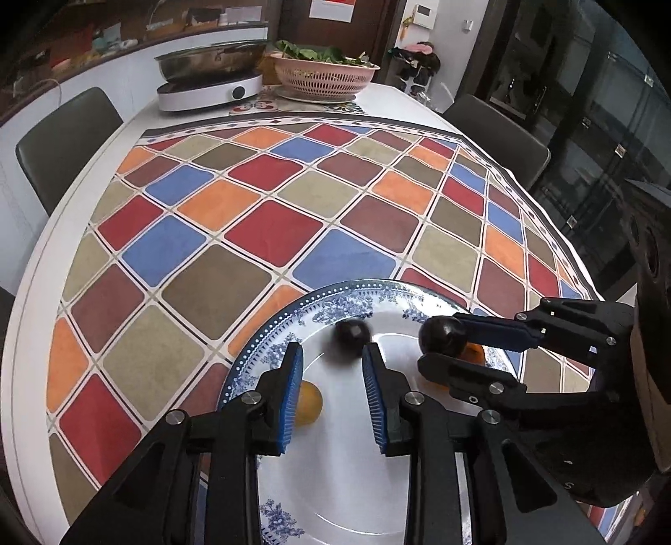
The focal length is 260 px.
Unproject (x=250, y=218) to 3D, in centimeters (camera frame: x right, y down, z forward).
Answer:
(-7.7, -6.3, 23.0)

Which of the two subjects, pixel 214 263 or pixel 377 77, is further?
pixel 377 77

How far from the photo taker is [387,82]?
1.564 meters

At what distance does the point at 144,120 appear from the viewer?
37.0 cm

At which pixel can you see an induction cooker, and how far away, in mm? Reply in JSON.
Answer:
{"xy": [210, 92], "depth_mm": 348}

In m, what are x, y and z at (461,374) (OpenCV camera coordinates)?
(0.063, 0.044, 0.110)

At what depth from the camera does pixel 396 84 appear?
1530mm

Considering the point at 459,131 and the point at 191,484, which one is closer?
the point at 191,484

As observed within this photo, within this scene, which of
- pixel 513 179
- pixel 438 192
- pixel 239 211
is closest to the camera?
pixel 239 211

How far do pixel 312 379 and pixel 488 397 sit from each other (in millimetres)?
104

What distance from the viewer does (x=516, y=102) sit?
1566 mm

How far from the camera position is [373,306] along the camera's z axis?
0.603 feet

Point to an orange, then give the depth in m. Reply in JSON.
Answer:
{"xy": [476, 352], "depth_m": 0.148}

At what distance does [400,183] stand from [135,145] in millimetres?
447

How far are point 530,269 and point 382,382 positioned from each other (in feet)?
0.987

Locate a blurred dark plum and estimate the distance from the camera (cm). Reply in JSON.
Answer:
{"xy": [351, 336], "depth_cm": 15.8}

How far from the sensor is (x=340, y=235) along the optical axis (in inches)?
9.19

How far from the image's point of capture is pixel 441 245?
0.250 m

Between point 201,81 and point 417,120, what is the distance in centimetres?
50.1

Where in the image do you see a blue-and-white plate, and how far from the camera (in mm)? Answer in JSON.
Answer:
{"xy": [336, 474], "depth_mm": 123}

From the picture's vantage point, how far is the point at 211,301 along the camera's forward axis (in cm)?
17.7
